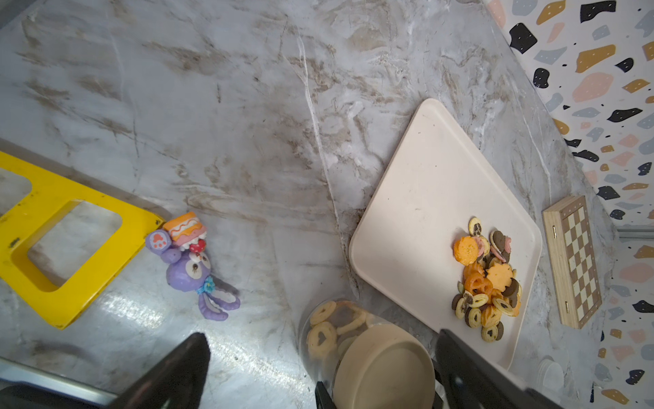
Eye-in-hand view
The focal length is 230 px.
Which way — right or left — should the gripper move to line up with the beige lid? right
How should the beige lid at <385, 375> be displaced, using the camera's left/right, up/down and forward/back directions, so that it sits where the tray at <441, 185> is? right 0.133 m, up 0.146 m, forward 0.180 m
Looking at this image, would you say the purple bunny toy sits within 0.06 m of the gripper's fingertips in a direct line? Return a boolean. false
